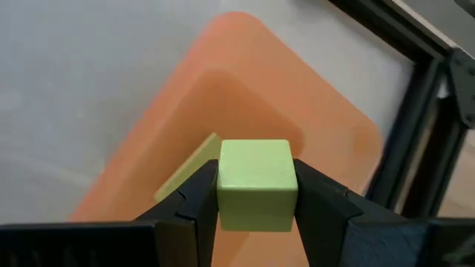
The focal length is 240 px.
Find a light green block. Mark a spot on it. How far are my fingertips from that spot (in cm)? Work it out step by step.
Where the fingertips would meet: pixel (259, 173), depth ~ 10.9 cm
Light green block: pixel (257, 188), depth ~ 8.4 cm
Ahead = object depth - fingertip depth = 8.4 - 10.9 = -2.5 cm
Right of the fingertips ~ -0.3 cm
Down from the fingertips ~ 0.1 cm
Total distance = sqrt(ahead**2 + right**2 + down**2) = sqrt((-2.5)**2 + (-0.3)**2 + 0.1**2) = 2.5 cm
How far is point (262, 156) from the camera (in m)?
0.097
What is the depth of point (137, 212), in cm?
17.8
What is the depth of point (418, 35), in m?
0.233
